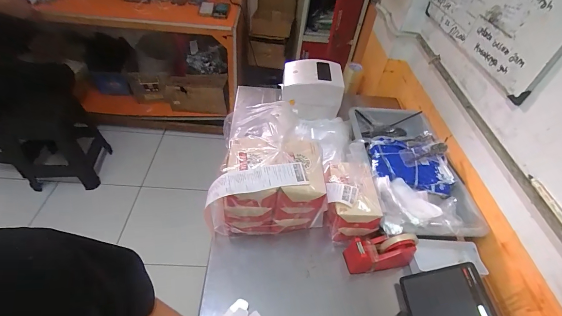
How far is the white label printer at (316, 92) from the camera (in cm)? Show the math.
Opposite edges: (281, 88), (344, 88)
Real size ≈ 23.9 cm
Apparent size = 344 − 281 = 63 px
Focal length ≈ 290 px
Depth = focal length × real size ÷ apparent size = 290 × 23.9 ÷ 63 = 110.0 cm
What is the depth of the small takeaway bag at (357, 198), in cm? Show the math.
Opposite edges: (349, 144), (372, 233)
Real size ≈ 24.8 cm
Apparent size = √((372 − 349)² + (233 − 144)²) = 92 px
Depth = focal length × real size ÷ apparent size = 290 × 24.8 ÷ 92 = 78.2 cm
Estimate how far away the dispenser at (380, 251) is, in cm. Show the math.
Opposite edges: (343, 257), (416, 249)
Real size ≈ 18.1 cm
Apparent size = √((416 − 343)² + (257 − 249)²) = 73 px
Depth = focal length × real size ÷ apparent size = 290 × 18.1 ÷ 73 = 71.9 cm
